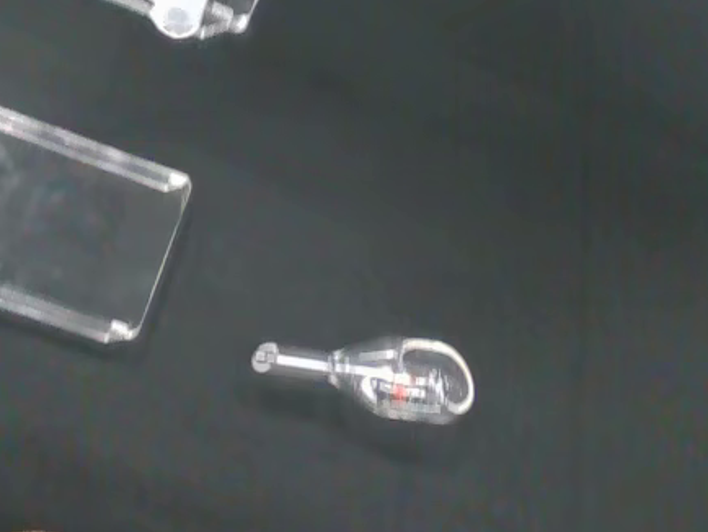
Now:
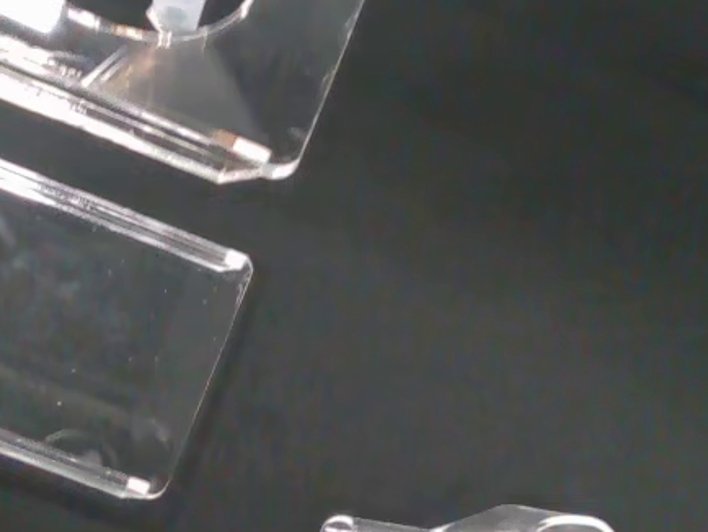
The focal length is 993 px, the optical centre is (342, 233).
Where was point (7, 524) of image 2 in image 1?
[22, 351]
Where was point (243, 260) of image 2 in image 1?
[184, 180]
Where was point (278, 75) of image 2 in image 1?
out of view
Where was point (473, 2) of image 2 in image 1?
[347, 8]
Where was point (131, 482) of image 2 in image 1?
[113, 324]
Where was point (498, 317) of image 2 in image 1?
[374, 225]
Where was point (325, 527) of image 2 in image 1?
[256, 353]
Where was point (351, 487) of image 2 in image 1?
[271, 333]
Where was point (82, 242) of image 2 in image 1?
[62, 166]
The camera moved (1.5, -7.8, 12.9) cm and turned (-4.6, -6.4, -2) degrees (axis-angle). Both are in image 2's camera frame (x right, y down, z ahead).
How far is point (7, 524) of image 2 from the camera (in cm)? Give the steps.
Same point in image 1: (22, 351)
Lens distortion: small
Without the rotation = (22, 351) rotated by (4.6, 6.4, 2) degrees = (140, 260)
Parallax in y = 260 - 524 = -264 px
Pixels from centre = 260 - 233 = 27 px
Depth = (focal length · move down - pixels from centre · move ahead) / parallax = (993 · (-7.8) - 27 · 12.9) / (-264) = (-7745.4 - 348.3) / (-264) = -8093.7 / (-264) = 30.7 cm
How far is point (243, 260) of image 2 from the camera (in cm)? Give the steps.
Same point in image 1: (184, 180)
Lens distortion: small
Without the rotation = (184, 180) rotated by (4.6, 6.4, 2) degrees = (299, 97)
Parallax in y = 97 - 260 = -163 px
Pixels from centre = 97 - 233 = -136 px
Depth = (focal length · move down - pixels from centre · move ahead) / parallax = (993 · (-7.8) - (-136) · 12.9) / (-163) = (-7745.4 - (-1754.4)) / (-163) = -5991 / (-163) = 36.8 cm
